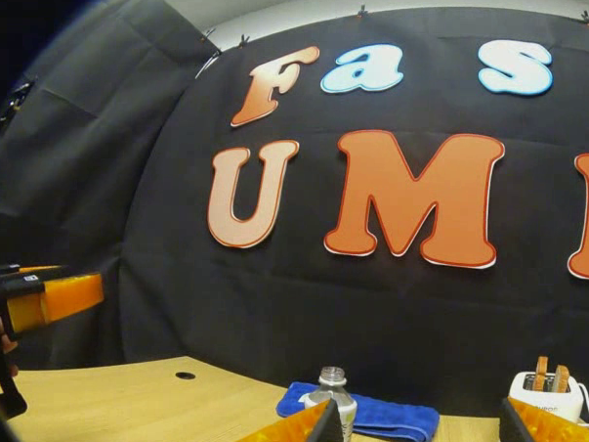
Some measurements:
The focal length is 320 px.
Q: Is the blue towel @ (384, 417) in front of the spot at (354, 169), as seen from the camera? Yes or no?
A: yes
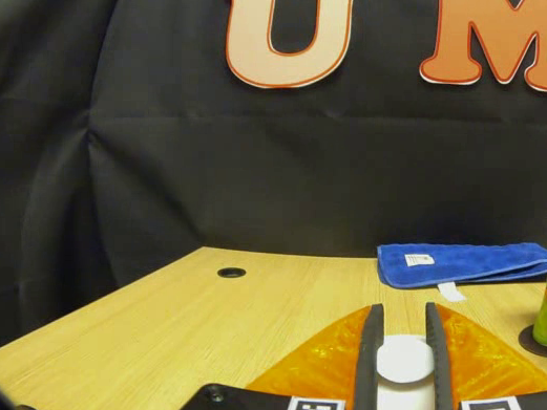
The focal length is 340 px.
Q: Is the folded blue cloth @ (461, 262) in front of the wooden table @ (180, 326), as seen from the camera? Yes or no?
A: no
